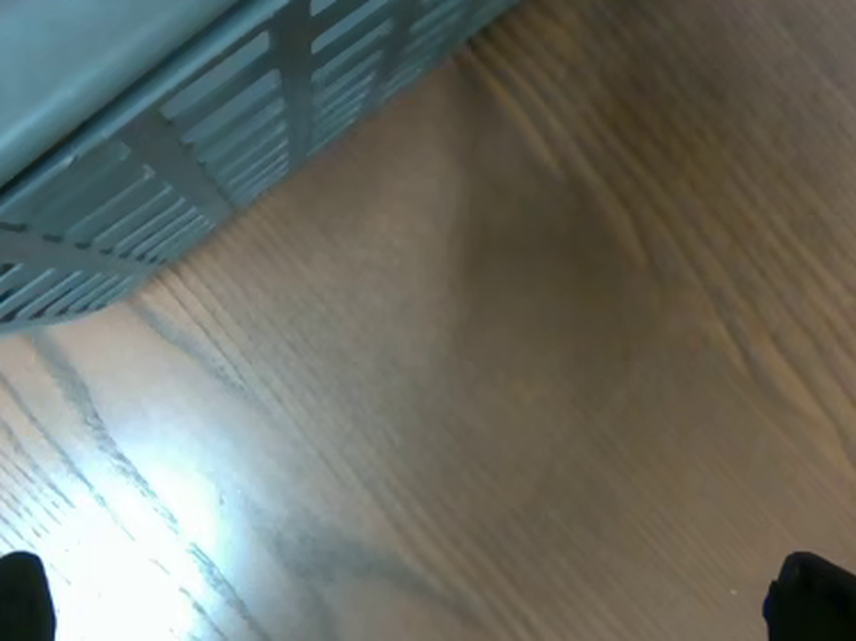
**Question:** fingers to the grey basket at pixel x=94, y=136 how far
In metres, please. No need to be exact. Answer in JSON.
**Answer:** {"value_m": 0.09}

